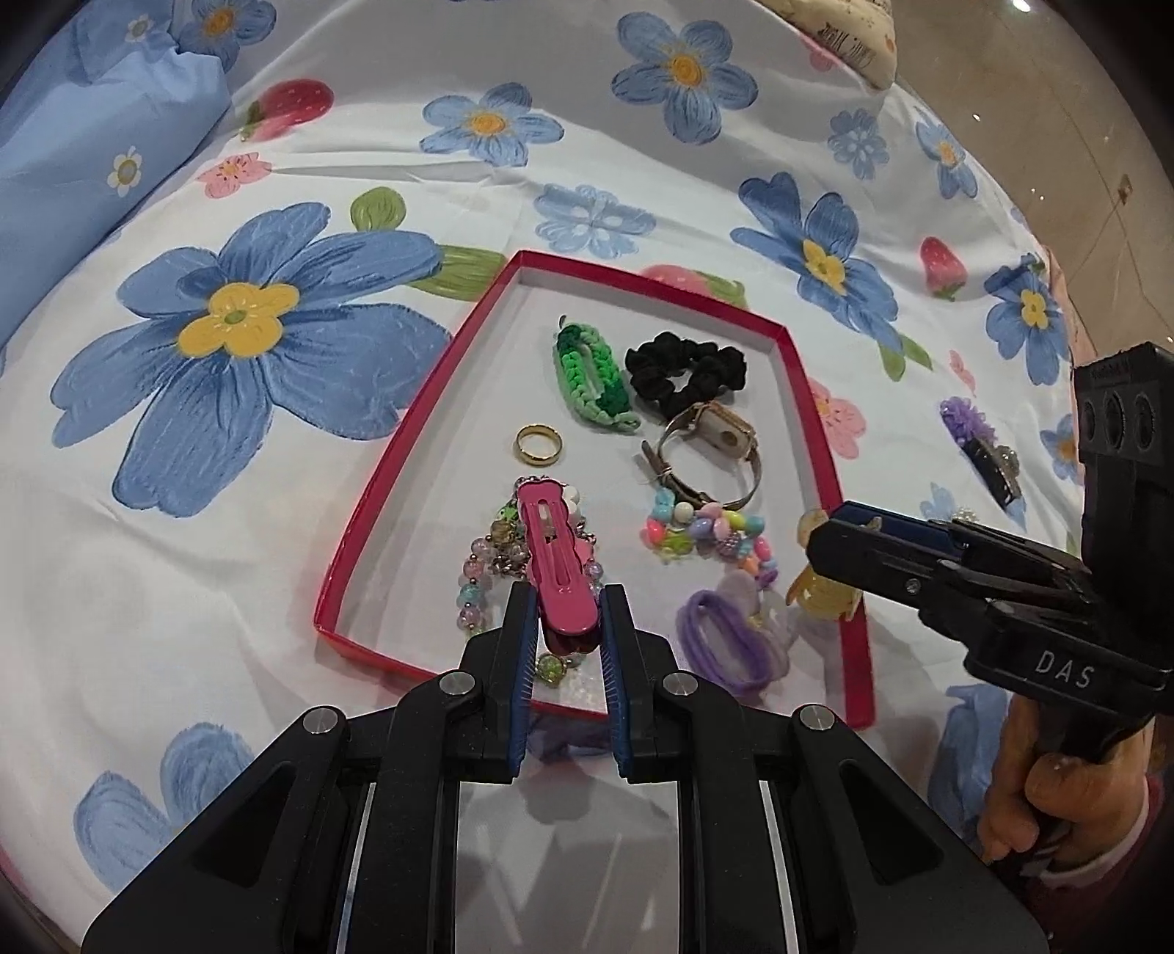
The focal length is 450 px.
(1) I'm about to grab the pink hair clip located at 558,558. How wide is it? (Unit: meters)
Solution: 0.017 m.
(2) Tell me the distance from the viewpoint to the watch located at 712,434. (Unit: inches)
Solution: 9.5 in.
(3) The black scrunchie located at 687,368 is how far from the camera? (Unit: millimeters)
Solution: 265 mm.
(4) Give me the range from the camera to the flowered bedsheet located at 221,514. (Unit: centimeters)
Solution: 14.8 cm.
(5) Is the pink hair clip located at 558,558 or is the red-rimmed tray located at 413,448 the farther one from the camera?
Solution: The red-rimmed tray.
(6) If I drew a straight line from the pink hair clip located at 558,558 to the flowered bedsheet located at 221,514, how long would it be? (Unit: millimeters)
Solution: 142 mm.
